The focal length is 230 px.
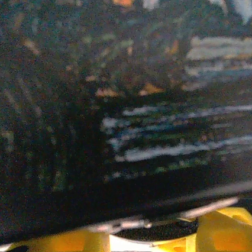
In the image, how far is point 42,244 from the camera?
6.5 cm

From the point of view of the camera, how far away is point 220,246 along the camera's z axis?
0.067m

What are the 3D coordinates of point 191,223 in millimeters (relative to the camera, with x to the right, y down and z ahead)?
(22, 32, 75)

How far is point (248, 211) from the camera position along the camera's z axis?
0.139 metres

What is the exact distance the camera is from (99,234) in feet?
0.226

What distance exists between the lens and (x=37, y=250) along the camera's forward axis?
0.062 meters

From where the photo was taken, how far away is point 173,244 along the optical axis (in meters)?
0.131

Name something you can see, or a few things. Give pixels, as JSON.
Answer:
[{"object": "small dark-and-silver metal padlock", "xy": [159, 225]}]

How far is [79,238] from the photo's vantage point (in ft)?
0.231

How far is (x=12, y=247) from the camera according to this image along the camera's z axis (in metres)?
0.064
